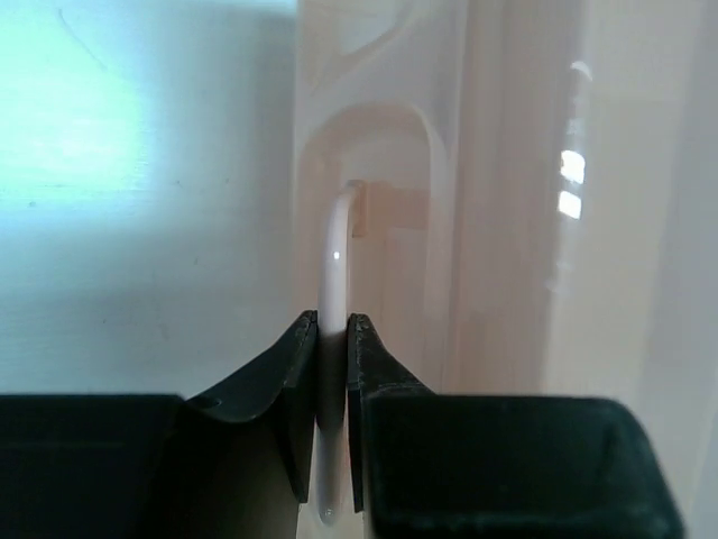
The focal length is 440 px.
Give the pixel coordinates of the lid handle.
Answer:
(336, 241)

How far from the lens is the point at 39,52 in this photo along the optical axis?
0.875ft

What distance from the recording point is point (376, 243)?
246 millimetres

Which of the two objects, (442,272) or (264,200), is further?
(264,200)

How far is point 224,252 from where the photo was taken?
13.71 inches

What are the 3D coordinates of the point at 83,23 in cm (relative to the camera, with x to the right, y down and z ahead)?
(-16.9, -15.8, 27.5)

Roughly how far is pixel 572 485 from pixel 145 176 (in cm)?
33.3

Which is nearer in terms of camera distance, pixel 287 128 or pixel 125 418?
pixel 125 418

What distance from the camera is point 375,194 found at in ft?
0.806

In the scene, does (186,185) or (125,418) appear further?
(186,185)

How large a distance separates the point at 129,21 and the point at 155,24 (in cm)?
1.6

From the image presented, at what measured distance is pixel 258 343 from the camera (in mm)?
377

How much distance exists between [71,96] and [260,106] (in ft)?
0.418

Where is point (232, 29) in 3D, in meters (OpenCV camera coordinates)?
(-0.087, -0.180, 0.322)

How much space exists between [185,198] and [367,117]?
0.518ft

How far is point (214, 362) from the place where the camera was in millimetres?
359

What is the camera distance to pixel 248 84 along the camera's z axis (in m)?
0.335

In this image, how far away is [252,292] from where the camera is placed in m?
0.366
